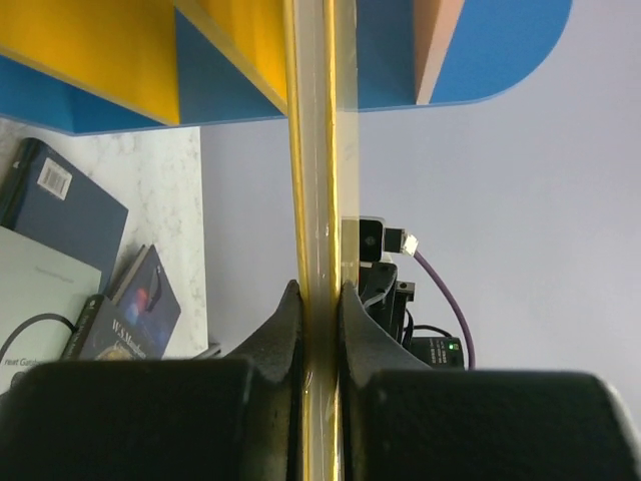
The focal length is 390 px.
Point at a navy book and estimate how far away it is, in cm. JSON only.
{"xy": [52, 204], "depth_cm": 40.2}
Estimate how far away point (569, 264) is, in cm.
72.0
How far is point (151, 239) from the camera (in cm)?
60.7
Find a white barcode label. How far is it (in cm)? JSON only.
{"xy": [54, 179], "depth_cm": 40.5}
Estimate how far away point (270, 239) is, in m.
0.798
